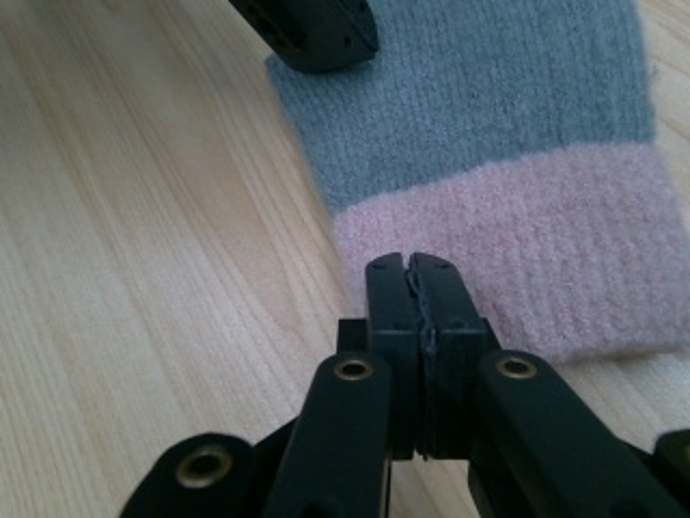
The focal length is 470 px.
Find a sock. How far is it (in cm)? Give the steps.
Pixel: (488, 165)
Edges: (335, 223), (649, 144)
Span in pixels = √((649 − 335)² + (223 − 144)²) = 324 px
Real span ≈ 8.5 cm
Distance from the camera = focal length × real span ÷ span in pixels = 470 × 8.5 ÷ 324 = 12.3 cm
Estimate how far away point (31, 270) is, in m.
0.146
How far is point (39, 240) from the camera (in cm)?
14.9
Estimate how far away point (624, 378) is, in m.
0.114
